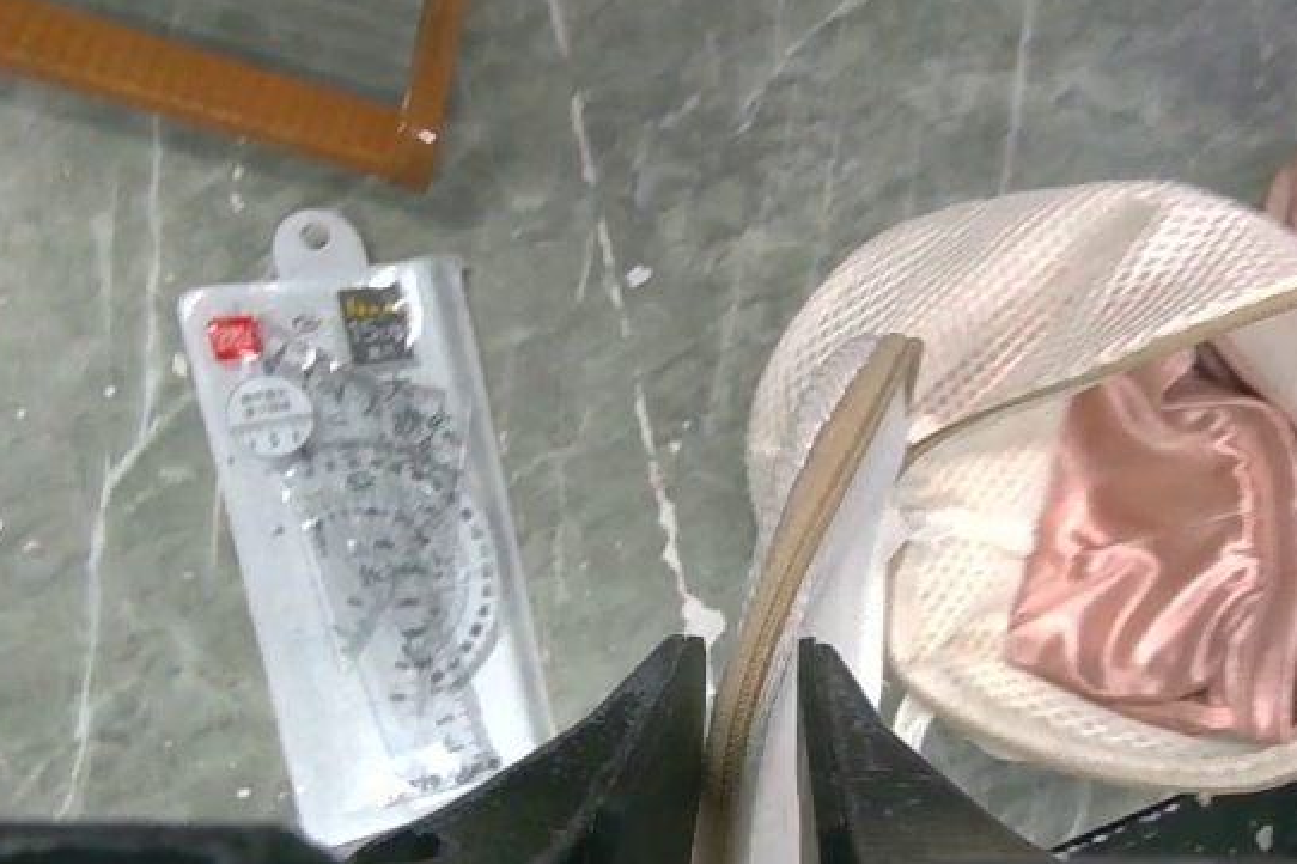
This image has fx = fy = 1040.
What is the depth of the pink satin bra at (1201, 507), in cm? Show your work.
Real size: about 11.0 cm
Endpoints: (1143, 719), (1237, 379)
Size in pixels = sqrt((1237 - 1143)^2 + (719 - 379)^2) = 353 px
Distance = focal length * real size / size in pixels = 1040 * 11.0 / 353 = 32.4 cm
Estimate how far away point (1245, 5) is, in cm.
46.5
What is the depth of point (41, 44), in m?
0.272
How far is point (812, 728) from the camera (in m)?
0.109
